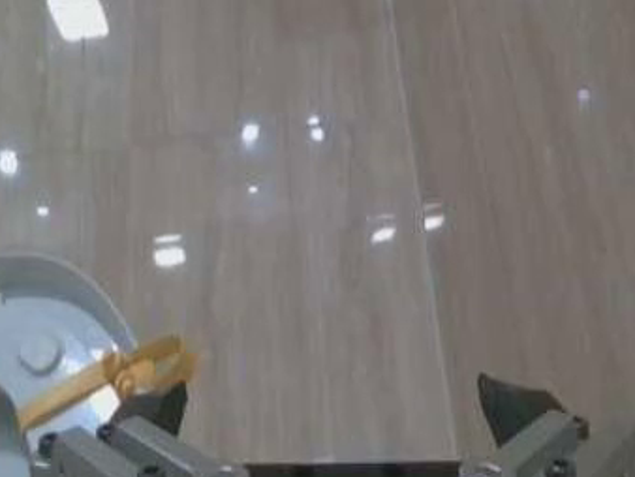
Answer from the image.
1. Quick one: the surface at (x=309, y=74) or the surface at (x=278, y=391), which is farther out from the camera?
the surface at (x=309, y=74)
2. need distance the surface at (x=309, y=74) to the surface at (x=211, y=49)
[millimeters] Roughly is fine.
146 mm
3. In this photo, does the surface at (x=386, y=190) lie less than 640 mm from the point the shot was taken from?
no
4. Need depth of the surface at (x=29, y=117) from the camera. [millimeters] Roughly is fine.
828 mm
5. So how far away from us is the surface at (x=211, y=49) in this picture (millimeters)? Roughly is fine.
875 mm
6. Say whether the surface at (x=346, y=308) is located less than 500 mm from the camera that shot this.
no
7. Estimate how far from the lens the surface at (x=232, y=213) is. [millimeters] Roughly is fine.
796 mm
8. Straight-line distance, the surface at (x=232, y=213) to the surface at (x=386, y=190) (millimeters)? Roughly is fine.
208 mm
